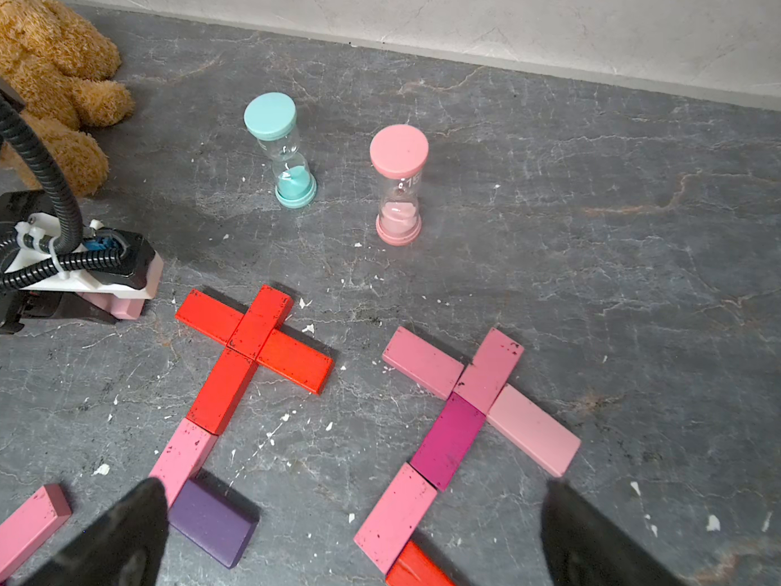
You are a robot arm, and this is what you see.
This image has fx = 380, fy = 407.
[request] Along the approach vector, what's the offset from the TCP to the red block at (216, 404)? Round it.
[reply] Roughly 17 cm
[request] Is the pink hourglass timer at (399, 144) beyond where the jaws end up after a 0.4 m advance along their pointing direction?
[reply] No
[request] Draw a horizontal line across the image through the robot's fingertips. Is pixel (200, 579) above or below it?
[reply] Below
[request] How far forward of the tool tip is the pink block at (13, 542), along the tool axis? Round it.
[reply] Roughly 11 cm
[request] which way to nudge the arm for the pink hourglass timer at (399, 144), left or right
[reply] Right
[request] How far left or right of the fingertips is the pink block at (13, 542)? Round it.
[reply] 26 cm to the left
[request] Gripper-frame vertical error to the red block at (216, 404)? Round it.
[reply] 13 cm down
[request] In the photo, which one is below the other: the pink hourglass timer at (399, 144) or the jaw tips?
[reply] The jaw tips
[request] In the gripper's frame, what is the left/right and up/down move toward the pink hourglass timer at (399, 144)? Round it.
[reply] 3 cm to the right; 5 cm up
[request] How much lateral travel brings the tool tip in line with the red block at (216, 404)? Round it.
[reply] 12 cm to the left
